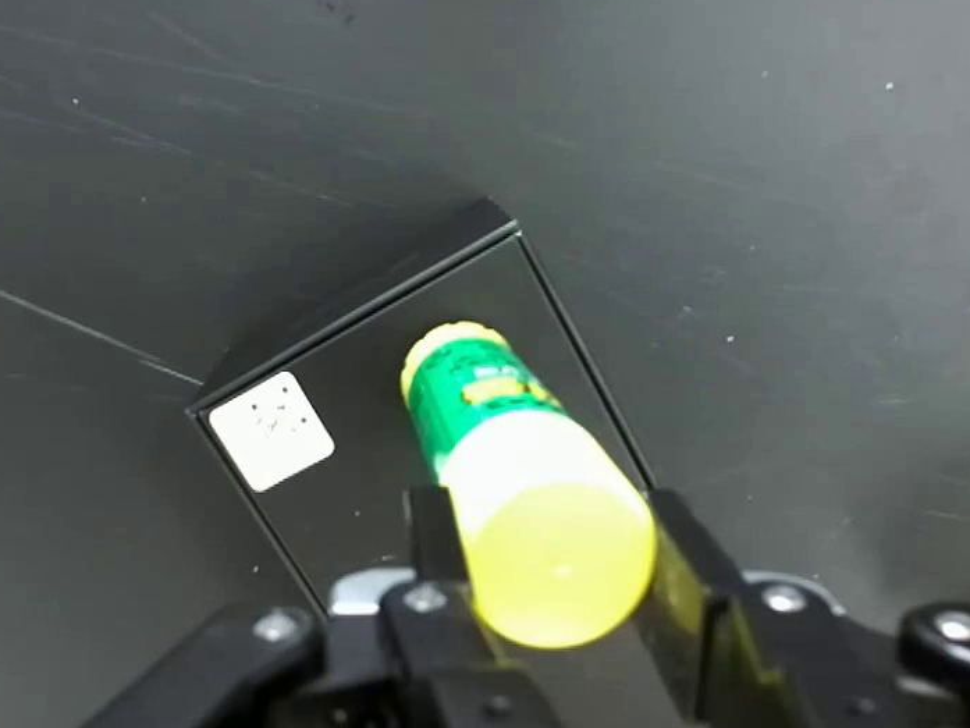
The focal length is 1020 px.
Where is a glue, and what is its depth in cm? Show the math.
Location: (549, 505)
Edge pixels: (454, 504), (606, 452)
Apparent size = √((606 - 454)² + (504 - 452)²) = 161 px
True size ≈ 2.6 cm
Depth = focal length × true size / apparent size = 1020 × 2.6 / 161 = 16.5 cm
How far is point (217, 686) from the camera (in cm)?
10.8
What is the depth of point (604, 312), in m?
0.34
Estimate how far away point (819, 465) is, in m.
0.35
